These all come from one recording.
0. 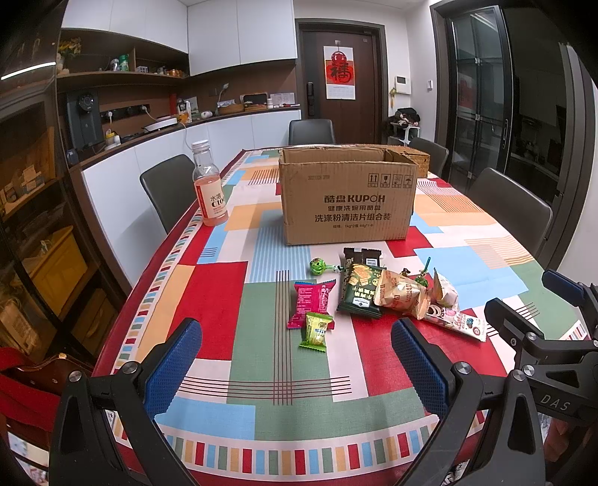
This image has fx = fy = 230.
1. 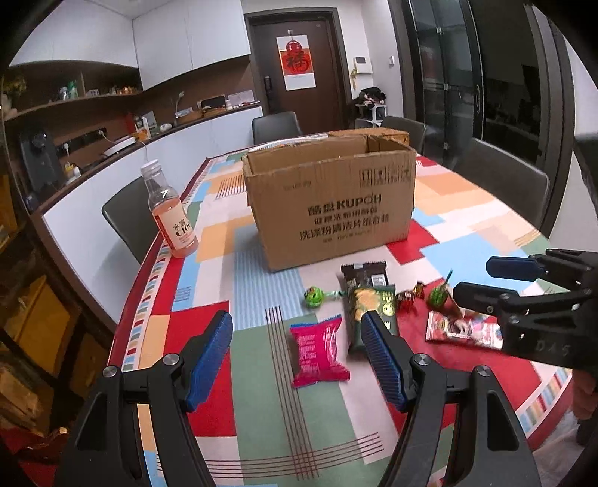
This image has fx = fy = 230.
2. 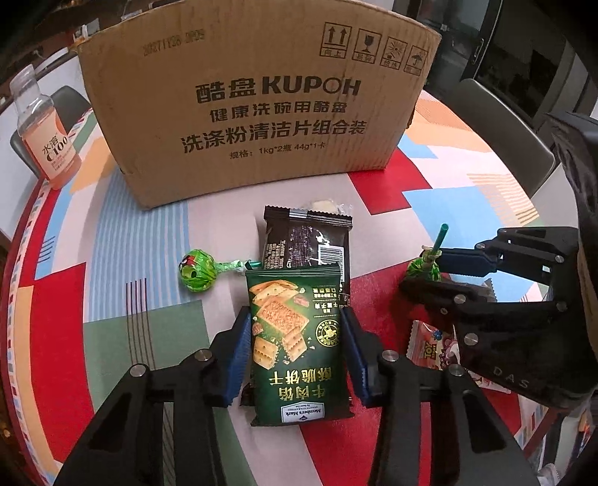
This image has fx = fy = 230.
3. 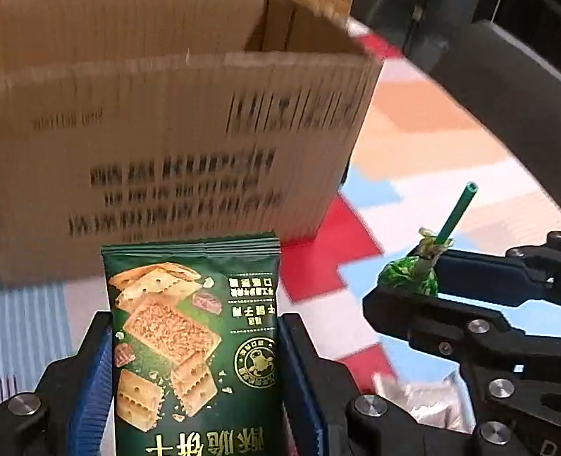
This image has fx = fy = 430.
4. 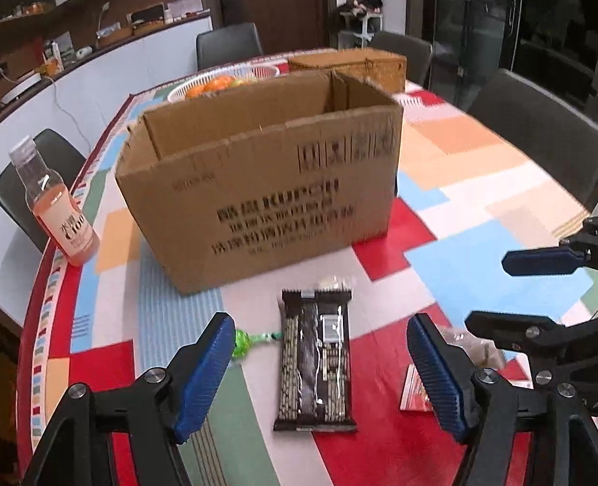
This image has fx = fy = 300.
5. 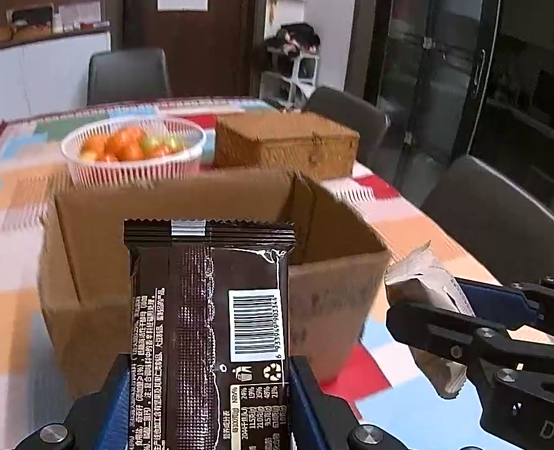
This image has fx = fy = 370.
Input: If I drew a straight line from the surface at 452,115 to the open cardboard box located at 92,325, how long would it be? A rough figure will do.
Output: Around 172 cm.
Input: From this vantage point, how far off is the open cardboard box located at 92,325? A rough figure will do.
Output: Around 18 cm.
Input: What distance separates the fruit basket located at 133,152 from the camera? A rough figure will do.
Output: Around 54 cm.
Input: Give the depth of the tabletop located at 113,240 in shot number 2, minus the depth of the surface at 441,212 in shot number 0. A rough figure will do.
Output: -36 cm.
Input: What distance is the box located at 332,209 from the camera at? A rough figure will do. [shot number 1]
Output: Around 29 cm.
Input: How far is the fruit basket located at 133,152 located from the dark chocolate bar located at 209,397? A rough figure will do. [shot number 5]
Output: Around 52 cm.
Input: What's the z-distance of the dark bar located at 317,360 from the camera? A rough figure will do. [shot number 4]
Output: Around 22 cm.
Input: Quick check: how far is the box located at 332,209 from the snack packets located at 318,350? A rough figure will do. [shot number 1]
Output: Around 17 cm.
